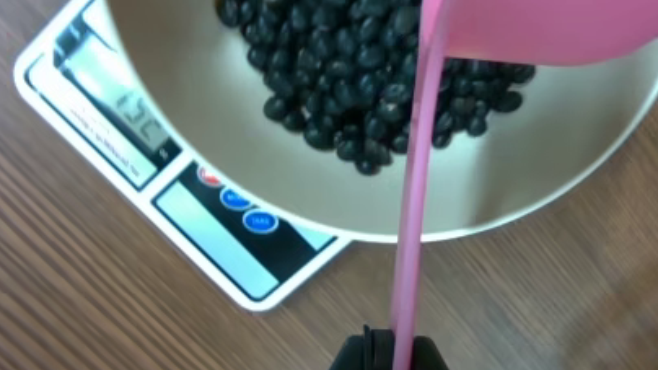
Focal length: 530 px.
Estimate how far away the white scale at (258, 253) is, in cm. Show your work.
Actual size: about 15.3 cm
Edges: (43, 27), (300, 284)
Size in the image = sqrt((300 - 43)^2 + (284 - 27)^2) = 363 px
Depth = focal length * actual size / size in the image = 530 * 15.3 / 363 = 22.3 cm
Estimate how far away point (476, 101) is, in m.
0.20
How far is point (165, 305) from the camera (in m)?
0.26
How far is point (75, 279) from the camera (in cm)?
25.3
